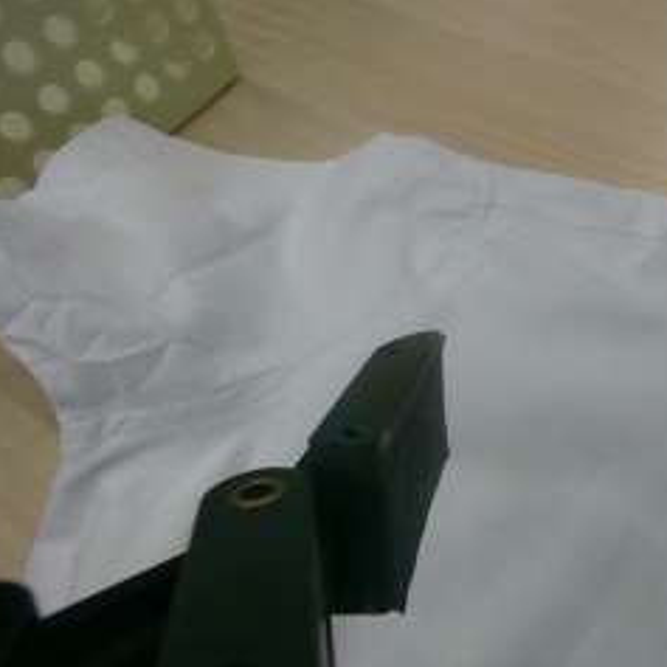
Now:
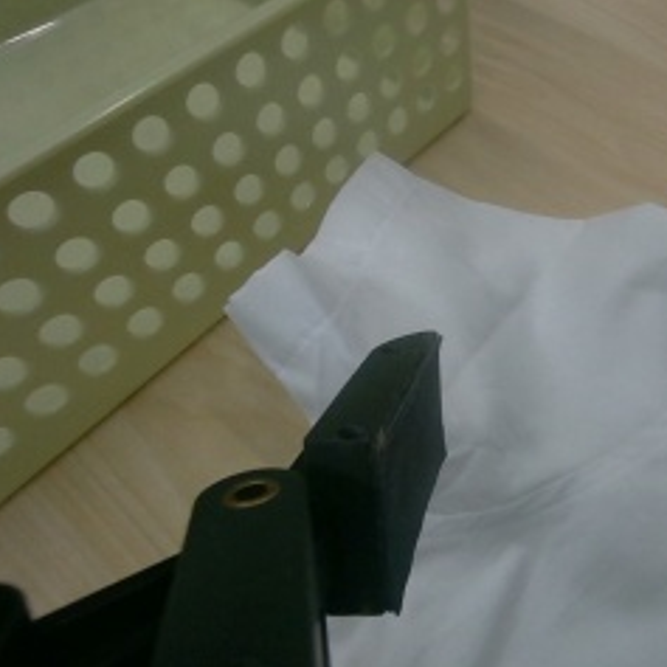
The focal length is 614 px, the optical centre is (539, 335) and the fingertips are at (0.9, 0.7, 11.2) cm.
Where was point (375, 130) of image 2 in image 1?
[121, 98]
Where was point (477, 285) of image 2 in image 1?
[207, 219]
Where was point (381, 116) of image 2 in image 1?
[122, 83]
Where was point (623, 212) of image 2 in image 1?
[364, 145]
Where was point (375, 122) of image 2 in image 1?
[117, 89]
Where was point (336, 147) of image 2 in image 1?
[73, 114]
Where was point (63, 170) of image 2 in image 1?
out of view
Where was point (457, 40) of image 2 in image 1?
[196, 6]
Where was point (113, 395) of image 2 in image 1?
out of view
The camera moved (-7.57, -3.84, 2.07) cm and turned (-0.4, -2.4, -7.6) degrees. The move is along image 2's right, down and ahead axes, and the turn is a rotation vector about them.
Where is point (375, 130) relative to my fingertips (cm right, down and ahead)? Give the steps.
In image 1: (121, 98)
Lens distortion: small
Corrected for the turn = (121, 98) rotated by (0.4, 2.4, 7.6) degrees = (190, 49)
Disparity in x = 190 − 375 = -185 px
Pixels from centre = 190 − 539 = -349 px
Depth = (focal length × move right − pixels from centre × move ahead) / disparity = (614 × (-7.57) − (-349) × 2.07) / (-185) = (-4647.98 − (-722.43)) / (-185) = -3925.55 / (-185) = 21.2 cm
Right of the camera = (x − centre x) × depth / focal length = (375 − 539) × 21.2 / 614 = -5.7 cm
Down from the camera = (y − centre y) × depth / focal length = (130 − 335) × 21.2 / 614 = -7.1 cm
From the fingertips = (right, down, depth) − fingertips = (-5.7, -7.1, 21.2) − (0.9, 0.7, 11.2) = (-6.6, -7.8, 10.0) cm
Would closing now pinch that exact spot? no
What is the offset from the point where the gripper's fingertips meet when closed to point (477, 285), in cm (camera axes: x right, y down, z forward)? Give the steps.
In image 1: (207, 219)
Lens distortion: small
Corrected for the turn = (207, 219) rotated by (0.4, 2.4, 7.6) degrees = (257, 177)
Disparity in x = 257 − 477 = -220 px
Pixels from centre = 257 − 539 = -282 px
Depth = (focal length × move right − pixels from centre × move ahead) / disparity = (614 × (-7.57) − (-282) × 2.07) / (-220) = (-4647.98 − (-583.74)) / (-220) = -4064.24 / (-220) = 18.5 cm
Right of the camera = (x − centre x) × depth / focal length = (477 − 539) × 18.5 / 614 = -1.9 cm
Down from the camera = (y − centre y) × depth / focal length = (285 − 335) × 18.5 / 614 = -1.5 cm
From the fingertips = (right, down, depth) − fingertips = (-1.9, -1.5, 18.5) − (0.9, 0.7, 11.2) = (-2.8, -2.2, 7.3) cm
Would closing now pinch that exact spot? no
